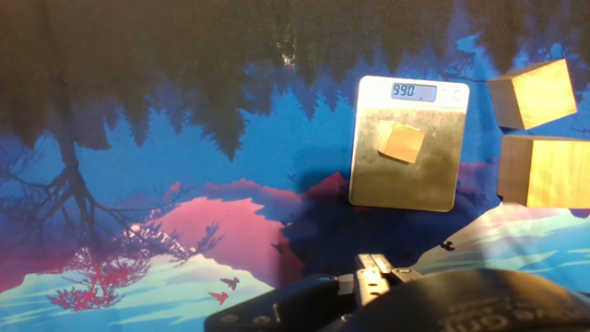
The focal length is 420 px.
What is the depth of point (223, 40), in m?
0.400
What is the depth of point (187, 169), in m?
0.419
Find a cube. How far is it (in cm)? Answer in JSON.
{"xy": [531, 92], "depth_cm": 36.4}
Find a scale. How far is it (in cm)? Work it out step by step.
Location: (410, 110)
Endpoints: (403, 208), (414, 79)
Size in pixels = sqrt((414 - 403)^2 + (208 - 79)^2) = 129 px
True size: about 12.6 cm
Distance = focal length * true size / size in pixels = 420 * 12.6 / 129 = 41.0 cm
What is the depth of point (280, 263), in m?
0.436
